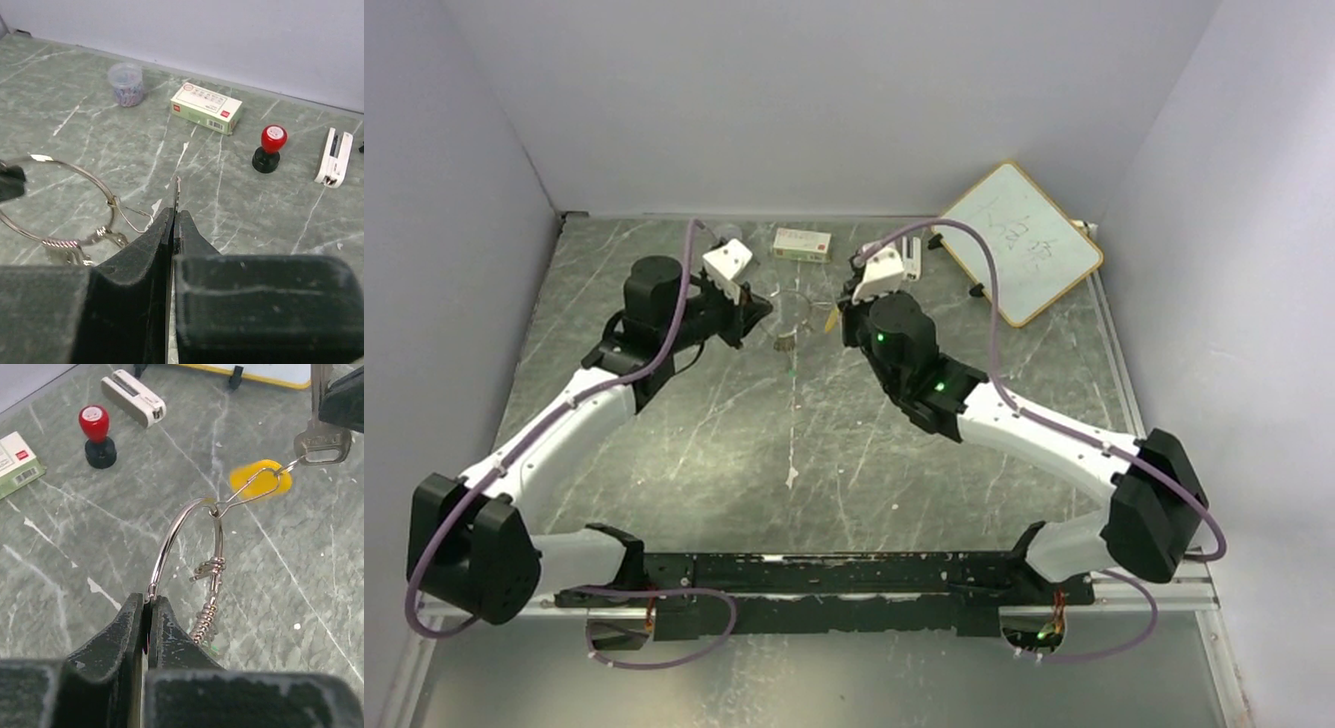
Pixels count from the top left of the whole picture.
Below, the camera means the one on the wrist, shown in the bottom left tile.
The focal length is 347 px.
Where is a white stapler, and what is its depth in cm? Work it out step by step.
Pixel: (133, 398)
Endpoints: (124, 410), (143, 385)
Size in the image = √((143 - 124)² + (410 - 385)²) = 31 px
Actual size ≈ 4.4 cm
Distance = focal length · actual size / size in the image = 347 · 4.4 / 31 = 49.3 cm
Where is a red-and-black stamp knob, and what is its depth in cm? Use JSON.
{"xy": [97, 436], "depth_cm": 41.3}
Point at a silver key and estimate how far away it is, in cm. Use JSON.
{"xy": [321, 441], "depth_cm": 16.1}
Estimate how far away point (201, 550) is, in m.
0.412
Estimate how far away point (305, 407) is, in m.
0.516
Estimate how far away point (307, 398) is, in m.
0.525
